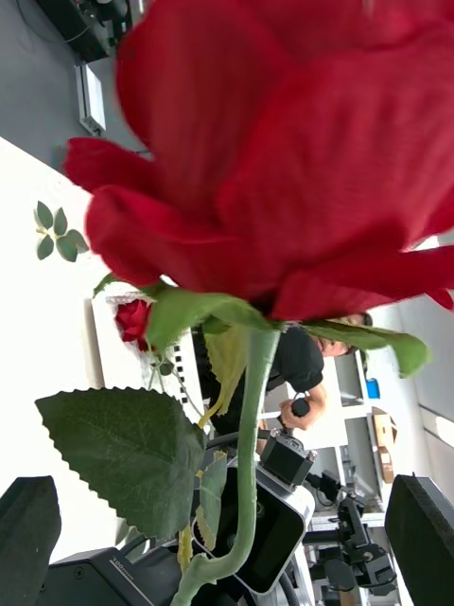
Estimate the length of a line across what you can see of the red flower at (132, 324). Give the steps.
True span ≈ 8.3 cm
Edge pixels: (131, 341), (134, 300)
Span in the image = √((134 - 131)² + (341 - 300)²) = 41 px
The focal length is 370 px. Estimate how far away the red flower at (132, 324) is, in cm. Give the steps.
Distance from the camera = focal length × true span / span in the image = 370 × 8.3 / 41 = 74.9 cm
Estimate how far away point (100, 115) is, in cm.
242.6
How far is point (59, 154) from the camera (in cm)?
201.9
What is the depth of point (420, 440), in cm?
458.9
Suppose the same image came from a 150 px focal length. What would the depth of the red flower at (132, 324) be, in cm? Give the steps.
Distance from the camera = focal length × true span / span in the image = 150 × 8.3 / 41 = 30.4 cm
